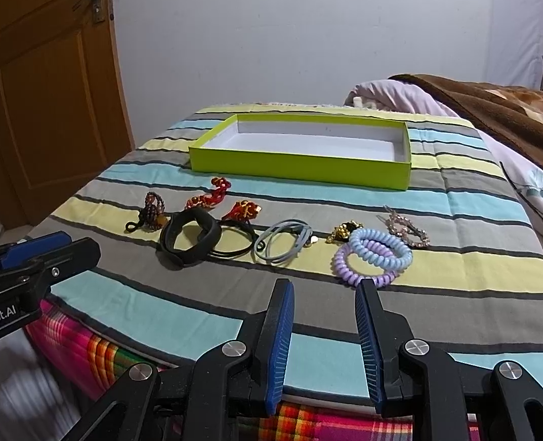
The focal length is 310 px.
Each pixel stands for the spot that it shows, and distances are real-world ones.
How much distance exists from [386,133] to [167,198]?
12.76 inches

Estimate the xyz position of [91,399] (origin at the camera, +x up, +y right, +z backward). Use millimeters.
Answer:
(-145, -155, -195)

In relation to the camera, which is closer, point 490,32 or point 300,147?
point 300,147

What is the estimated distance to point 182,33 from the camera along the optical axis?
1.210 meters

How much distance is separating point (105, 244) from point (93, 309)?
3.57 inches

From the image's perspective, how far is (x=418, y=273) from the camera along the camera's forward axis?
0.739 ft

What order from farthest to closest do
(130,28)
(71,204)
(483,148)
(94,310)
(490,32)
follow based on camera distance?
(490,32) > (130,28) > (483,148) > (71,204) > (94,310)

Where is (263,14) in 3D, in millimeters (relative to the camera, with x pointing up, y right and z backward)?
(935, -71, -1209)

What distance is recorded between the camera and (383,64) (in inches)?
55.30

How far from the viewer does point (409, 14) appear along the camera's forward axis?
124.8 cm

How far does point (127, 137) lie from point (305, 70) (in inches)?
34.76

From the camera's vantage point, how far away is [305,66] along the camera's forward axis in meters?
1.378

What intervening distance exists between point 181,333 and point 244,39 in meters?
1.403

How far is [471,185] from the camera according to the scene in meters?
0.311

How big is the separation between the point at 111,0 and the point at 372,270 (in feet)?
4.032

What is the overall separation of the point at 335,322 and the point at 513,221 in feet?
0.750

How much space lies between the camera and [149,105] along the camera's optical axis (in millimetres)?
1383

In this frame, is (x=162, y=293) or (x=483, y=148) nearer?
(x=162, y=293)

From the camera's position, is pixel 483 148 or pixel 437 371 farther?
pixel 483 148

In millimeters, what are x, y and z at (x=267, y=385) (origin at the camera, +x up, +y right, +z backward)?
(-42, -2, -71)

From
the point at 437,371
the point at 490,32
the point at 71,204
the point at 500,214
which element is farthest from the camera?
the point at 490,32

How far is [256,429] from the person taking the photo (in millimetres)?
147

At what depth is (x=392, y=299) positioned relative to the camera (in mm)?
209
